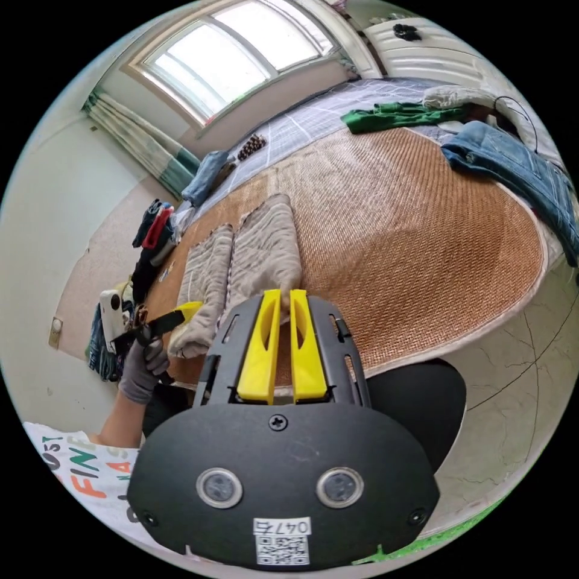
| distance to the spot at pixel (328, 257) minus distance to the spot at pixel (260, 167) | -0.350 m |
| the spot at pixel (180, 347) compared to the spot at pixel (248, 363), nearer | The spot at pixel (248, 363) |
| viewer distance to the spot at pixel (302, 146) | 0.482 m |
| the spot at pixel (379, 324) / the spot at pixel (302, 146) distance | 0.655 m |
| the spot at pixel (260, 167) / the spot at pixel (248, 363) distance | 0.772 m |
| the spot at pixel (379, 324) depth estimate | 0.169 m |
